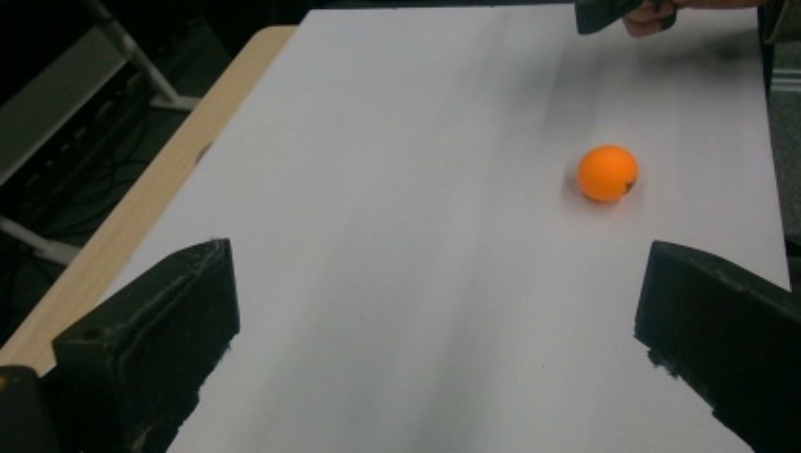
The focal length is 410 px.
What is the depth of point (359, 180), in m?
0.369
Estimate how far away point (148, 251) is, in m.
0.376
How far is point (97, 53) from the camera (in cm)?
149.6
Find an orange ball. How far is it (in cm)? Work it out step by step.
Location: (607, 172)
Edge pixels: (607, 146), (607, 201)
Apparent size = 201 - 146 = 55 px
Physical size ~ 3.8 cm
Depth = focal length * physical size / apparent size = 410 * 3.8 / 55 = 28.3 cm
